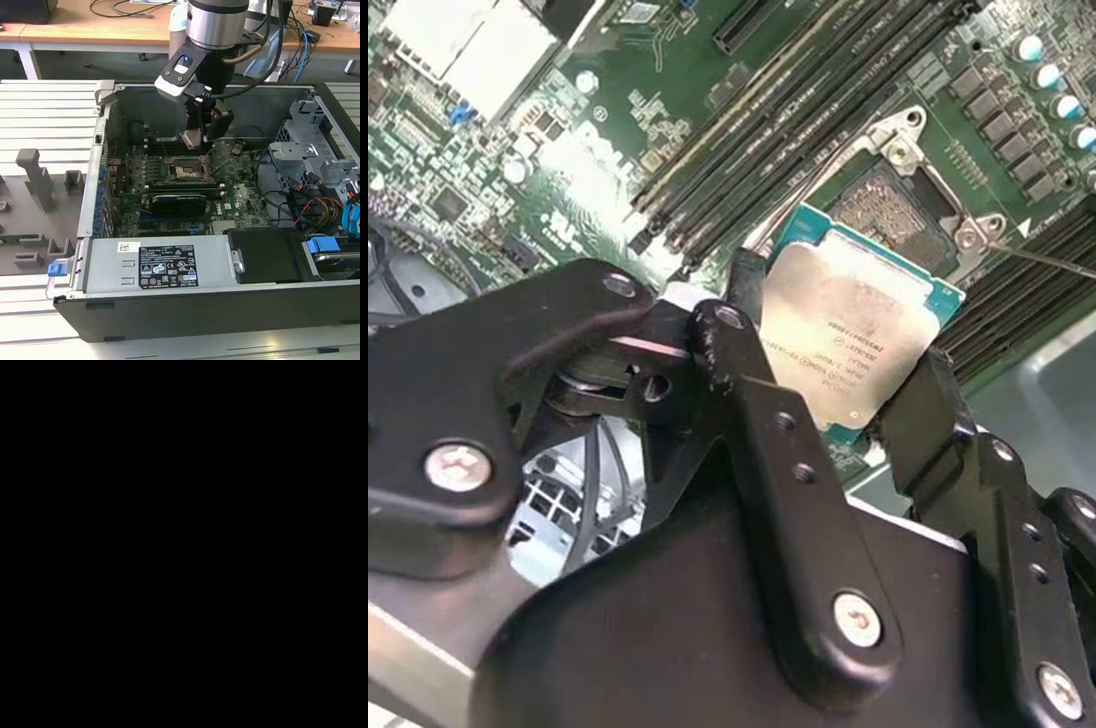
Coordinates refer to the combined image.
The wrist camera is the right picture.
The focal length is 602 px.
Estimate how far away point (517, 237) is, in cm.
25.6
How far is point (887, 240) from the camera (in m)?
0.254
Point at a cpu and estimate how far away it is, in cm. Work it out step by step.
Position in the image: (849, 325)
Endpoints: (769, 267), (907, 373)
Size in the image = sqrt((907 - 769)**2 + (373 - 267)**2) = 174 px
Real size ~ 4.3 cm
Distance from the camera = focal length * real size / size in the image = 602 * 4.3 / 174 = 14.9 cm
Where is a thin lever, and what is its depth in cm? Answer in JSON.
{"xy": [1062, 263], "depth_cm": 25.9}
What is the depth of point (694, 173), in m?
0.240
